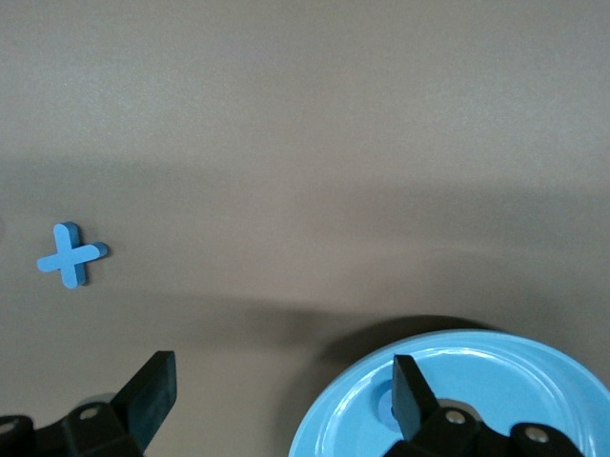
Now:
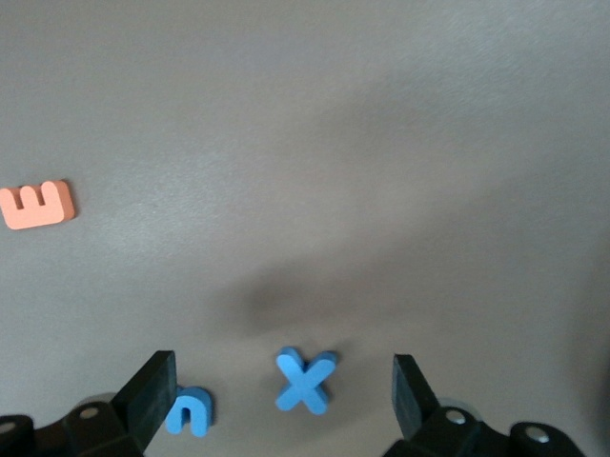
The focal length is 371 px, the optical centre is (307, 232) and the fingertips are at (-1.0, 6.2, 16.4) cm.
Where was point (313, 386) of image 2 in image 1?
[75, 262]
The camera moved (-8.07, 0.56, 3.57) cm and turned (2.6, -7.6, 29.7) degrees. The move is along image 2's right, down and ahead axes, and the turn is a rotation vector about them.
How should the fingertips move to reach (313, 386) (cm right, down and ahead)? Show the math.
In image 1: (75, 262)
Lens distortion: small
Corrected for the turn = (75, 262) rotated by (-2.6, 7.6, -29.7) degrees = (180, 369)
Shift in x = 180 - 313 = -133 px
Pixels from centre = 180 - 307 = -127 px
Depth = (focal length · move right - pixels from centre · move ahead) / shift = (371 · (-8.07) - (-127) · 3.57) / (-133) = (-2993.97 - (-453.39)) / (-133) = -2540.58 / (-133) = 19.1 cm
Right of the camera = (x - centre x) · depth / focal length = (313 - 307) · 19.1 / 371 = 0.3 cm
Down from the camera = (y - centre y) · depth / focal length = (386 - 232) · 19.1 / 371 = 7.9 cm
Offset = (right, down, depth) - fingertips = (0.3, 7.9, 19.1) - (-1.0, 6.2, 16.4) = (1.3, 1.7, 2.7) cm
Is that point where the fingertips would close? no
